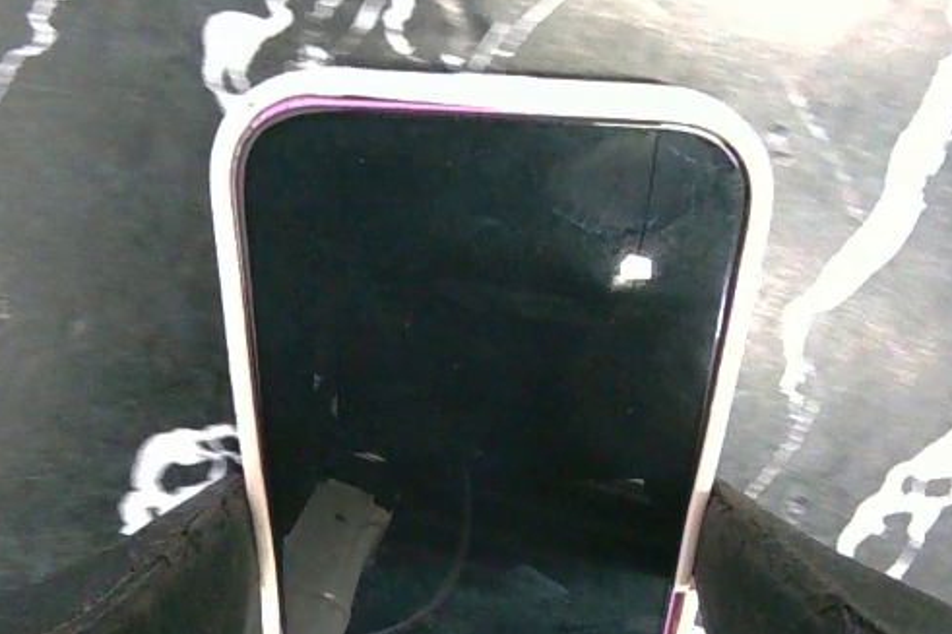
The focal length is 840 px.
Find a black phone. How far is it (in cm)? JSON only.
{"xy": [491, 231], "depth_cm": 11.7}
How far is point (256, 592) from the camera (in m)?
0.14
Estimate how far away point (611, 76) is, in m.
0.12
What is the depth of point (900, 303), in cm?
14.0
